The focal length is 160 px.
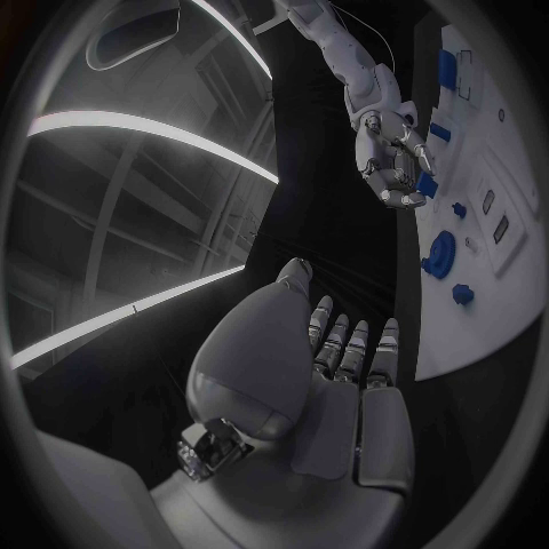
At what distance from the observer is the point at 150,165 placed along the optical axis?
1.603 metres

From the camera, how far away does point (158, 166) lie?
1709mm

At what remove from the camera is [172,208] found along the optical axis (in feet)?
6.556
